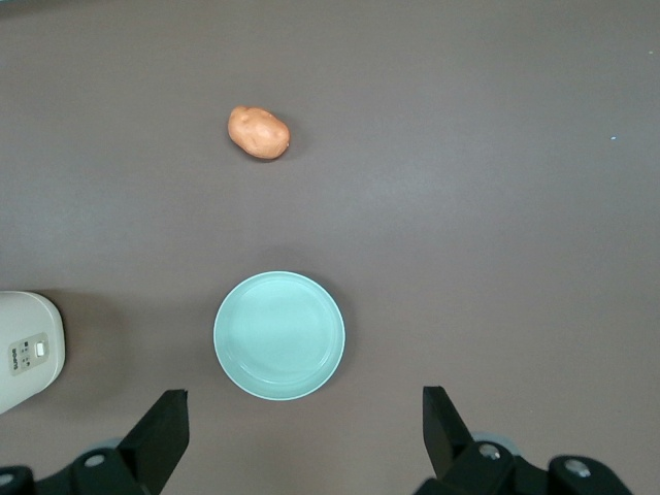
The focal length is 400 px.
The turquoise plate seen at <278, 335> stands nineteen millimetres high.
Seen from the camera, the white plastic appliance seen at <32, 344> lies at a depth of five hundred forty-three millimetres.
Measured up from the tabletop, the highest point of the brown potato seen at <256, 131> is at fifty-three millimetres.
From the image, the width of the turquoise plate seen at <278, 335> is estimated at one hundred ninety-nine millimetres.
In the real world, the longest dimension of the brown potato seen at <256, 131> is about ninety-two millimetres.
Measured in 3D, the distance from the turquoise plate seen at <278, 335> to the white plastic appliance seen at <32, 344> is three hundred thirty-nine millimetres.
